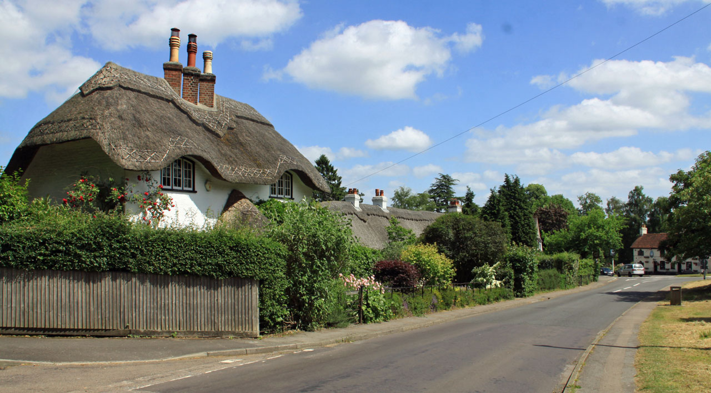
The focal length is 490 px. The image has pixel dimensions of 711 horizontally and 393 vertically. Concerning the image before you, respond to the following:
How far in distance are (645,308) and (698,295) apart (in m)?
7.60

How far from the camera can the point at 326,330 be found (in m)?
13.8

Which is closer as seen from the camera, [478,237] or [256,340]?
[256,340]

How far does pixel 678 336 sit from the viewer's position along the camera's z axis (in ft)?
44.2

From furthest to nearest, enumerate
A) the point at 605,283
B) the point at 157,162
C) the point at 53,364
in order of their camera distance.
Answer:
the point at 605,283 → the point at 157,162 → the point at 53,364

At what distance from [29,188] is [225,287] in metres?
10.6

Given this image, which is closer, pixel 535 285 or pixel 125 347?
pixel 125 347

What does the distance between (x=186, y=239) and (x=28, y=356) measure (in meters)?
3.83

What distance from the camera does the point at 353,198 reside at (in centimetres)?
3272

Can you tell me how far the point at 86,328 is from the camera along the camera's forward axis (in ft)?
37.1

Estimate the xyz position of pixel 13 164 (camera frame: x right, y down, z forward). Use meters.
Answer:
(-12.15, -1.14, 17.58)

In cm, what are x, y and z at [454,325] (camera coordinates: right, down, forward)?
(329, 428, 1642)

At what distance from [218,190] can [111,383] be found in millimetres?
11511

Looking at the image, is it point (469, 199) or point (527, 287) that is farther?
point (469, 199)

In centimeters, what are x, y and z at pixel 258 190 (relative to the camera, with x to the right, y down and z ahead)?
(-393, -25, 2006)

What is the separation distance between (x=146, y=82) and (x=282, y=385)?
578 inches

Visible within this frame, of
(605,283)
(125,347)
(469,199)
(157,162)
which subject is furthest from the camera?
(469,199)

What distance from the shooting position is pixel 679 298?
77.9 ft

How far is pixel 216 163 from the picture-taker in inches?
690

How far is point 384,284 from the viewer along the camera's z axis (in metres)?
17.7

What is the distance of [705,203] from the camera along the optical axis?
990 inches

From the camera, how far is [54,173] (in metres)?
17.2

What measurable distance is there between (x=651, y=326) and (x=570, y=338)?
4247 mm
